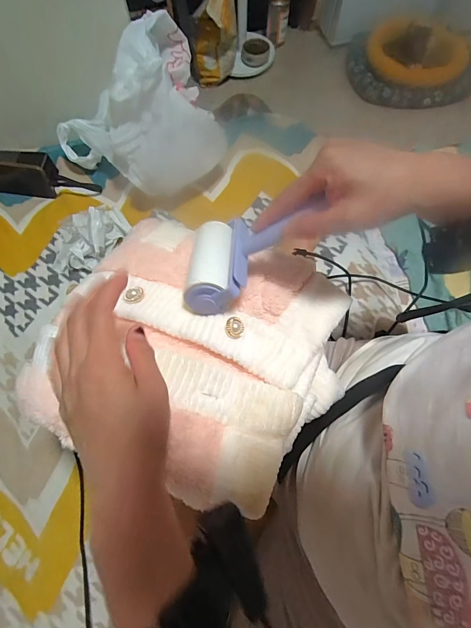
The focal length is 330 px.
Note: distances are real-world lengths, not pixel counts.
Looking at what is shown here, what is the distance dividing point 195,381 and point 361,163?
0.23m

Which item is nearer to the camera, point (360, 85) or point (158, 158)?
point (158, 158)

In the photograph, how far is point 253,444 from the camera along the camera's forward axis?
290 millimetres

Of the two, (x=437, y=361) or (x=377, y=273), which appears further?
(x=377, y=273)

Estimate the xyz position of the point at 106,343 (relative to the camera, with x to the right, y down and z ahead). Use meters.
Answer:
(-0.089, 0.021, 0.221)

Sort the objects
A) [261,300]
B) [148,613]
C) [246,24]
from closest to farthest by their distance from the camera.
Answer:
[148,613]
[261,300]
[246,24]

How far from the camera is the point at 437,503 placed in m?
0.23

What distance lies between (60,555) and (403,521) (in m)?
0.48

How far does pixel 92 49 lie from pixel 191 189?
29.2 cm

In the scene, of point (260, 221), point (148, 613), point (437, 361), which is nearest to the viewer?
point (148, 613)

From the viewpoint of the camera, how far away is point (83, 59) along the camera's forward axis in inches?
24.31

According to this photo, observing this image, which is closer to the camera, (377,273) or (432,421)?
(432,421)

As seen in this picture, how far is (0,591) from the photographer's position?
0.44m

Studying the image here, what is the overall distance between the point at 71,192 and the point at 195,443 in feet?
2.02

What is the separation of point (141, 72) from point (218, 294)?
43.5 centimetres

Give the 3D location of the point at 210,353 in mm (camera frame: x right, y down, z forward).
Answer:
(-26, 41, 322)

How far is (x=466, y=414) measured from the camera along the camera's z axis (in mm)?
226

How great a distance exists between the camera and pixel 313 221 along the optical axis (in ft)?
0.91

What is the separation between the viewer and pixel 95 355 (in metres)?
0.21

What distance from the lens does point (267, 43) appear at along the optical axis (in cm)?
150.8

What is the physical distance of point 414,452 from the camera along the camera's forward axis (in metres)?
0.25

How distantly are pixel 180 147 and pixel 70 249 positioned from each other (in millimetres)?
274

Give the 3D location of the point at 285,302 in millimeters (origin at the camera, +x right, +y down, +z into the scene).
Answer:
(51, -11, 340)
